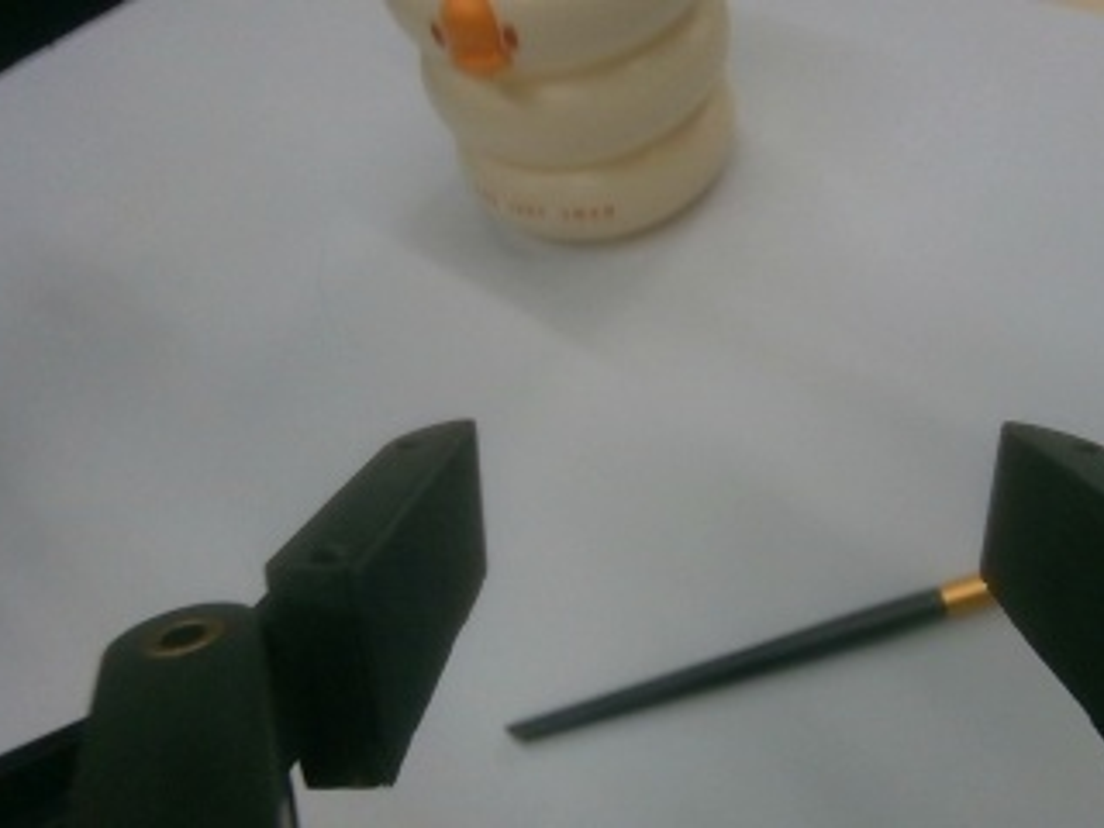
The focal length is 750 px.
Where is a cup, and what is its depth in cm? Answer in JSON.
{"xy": [581, 115], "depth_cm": 21.7}
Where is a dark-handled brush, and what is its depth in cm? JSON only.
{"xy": [746, 667], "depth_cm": 17.7}
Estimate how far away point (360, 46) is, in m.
0.368
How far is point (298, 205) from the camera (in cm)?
30.6
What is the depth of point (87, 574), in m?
0.222
